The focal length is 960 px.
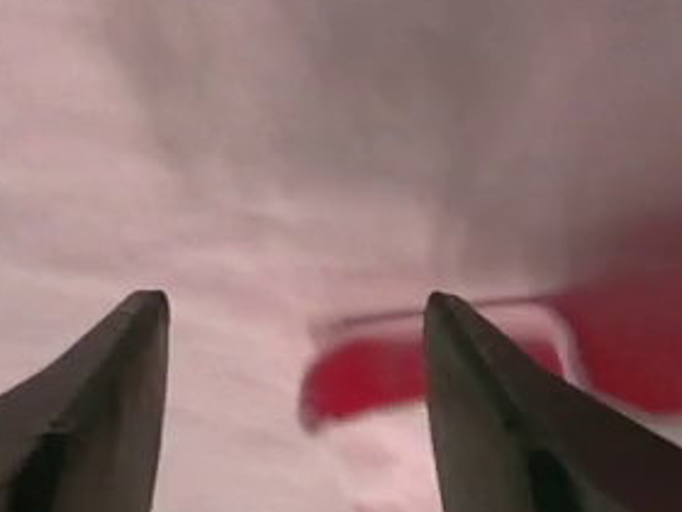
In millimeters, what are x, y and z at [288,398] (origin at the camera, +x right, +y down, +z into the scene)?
(-11, 28, 194)

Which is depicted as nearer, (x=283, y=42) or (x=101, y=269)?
(x=283, y=42)

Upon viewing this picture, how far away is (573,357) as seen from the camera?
162 millimetres

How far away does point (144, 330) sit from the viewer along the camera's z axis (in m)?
0.13

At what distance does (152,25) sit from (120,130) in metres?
0.02

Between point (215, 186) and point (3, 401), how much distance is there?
6.8 centimetres

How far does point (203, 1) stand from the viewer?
0.14 metres

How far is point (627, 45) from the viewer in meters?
0.12

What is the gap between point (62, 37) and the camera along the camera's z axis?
149 millimetres

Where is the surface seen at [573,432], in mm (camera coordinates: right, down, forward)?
(22, 16, 92)

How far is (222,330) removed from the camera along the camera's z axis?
7.31 inches

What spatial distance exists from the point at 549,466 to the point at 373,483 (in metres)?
0.11

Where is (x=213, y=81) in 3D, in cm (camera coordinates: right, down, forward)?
(-2.0, -2.7, 14.6)

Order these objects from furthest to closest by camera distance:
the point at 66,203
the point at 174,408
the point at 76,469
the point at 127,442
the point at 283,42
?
1. the point at 174,408
2. the point at 66,203
3. the point at 283,42
4. the point at 127,442
5. the point at 76,469

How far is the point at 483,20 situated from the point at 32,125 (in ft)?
0.27

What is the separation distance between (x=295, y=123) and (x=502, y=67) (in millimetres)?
34

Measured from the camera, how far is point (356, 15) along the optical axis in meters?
0.13

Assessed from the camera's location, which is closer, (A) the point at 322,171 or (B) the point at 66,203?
(A) the point at 322,171

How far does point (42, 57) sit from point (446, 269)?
0.07 metres

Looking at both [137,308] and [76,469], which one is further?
[137,308]

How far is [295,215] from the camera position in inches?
6.27

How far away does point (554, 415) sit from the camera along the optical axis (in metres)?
0.10

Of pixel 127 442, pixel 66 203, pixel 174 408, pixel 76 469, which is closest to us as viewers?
pixel 76 469
